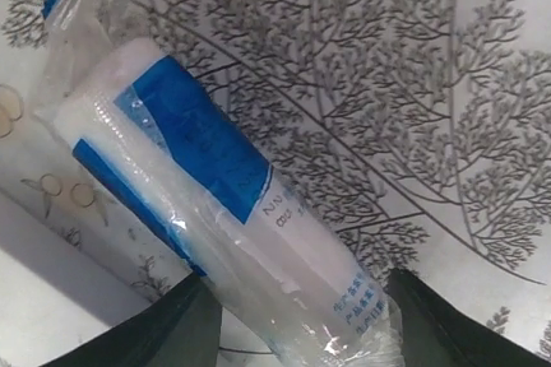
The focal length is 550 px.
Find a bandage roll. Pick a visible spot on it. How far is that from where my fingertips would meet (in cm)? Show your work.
Where the fingertips would meet: pixel (306, 279), depth ≈ 14.9 cm
Bandage roll: pixel (194, 185), depth ≈ 11.5 cm
Forward = object depth - fingertip depth = 11.5 - 14.9 = -3.4 cm
Right of the fingertips ≈ -2.3 cm
Down from the fingertips ≈ -2.4 cm
Distance = sqrt(forward^2 + right^2 + down^2) = sqrt((-3.4)^2 + (-2.3)^2 + (-2.4)^2) = 4.8 cm
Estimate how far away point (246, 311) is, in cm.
12.7
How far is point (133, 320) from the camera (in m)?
0.103
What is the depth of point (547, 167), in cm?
14.0
